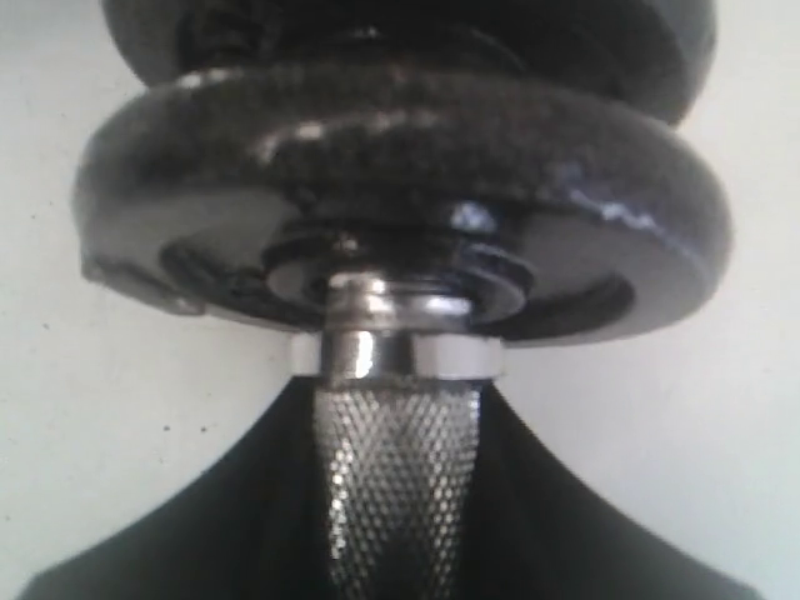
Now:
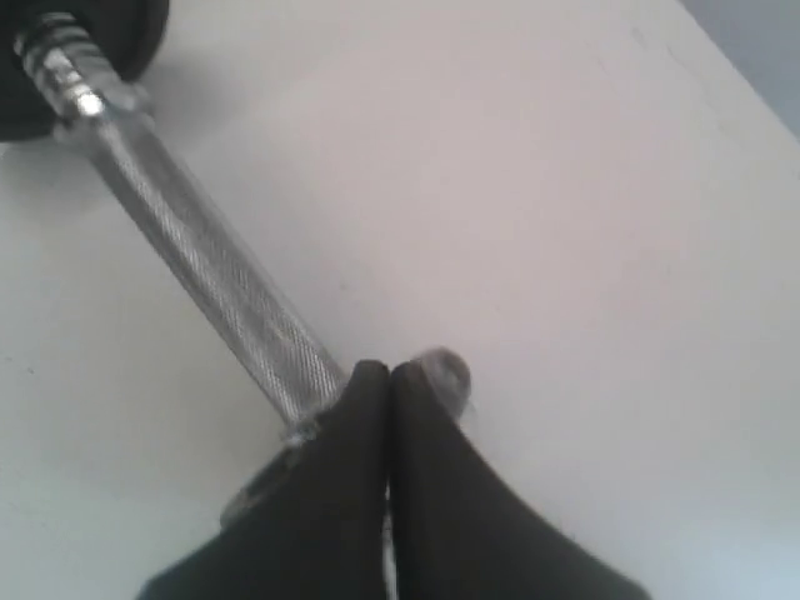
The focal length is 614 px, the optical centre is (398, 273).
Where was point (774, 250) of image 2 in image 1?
out of view
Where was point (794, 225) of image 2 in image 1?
out of view
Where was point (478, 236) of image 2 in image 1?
out of view
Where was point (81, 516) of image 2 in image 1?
out of view
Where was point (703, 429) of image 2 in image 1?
out of view
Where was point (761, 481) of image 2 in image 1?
out of view
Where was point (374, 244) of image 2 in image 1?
out of view
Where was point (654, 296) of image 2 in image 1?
out of view
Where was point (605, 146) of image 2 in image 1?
out of view
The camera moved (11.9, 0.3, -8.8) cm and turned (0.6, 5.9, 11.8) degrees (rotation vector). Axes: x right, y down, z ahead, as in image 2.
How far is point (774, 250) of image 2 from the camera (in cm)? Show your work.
In image 1: out of view, so can't triangulate
Depth by eye ≈ 32.5 cm
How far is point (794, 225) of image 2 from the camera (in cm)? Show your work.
In image 1: out of view, so can't triangulate
Depth by eye ≈ 33.3 cm
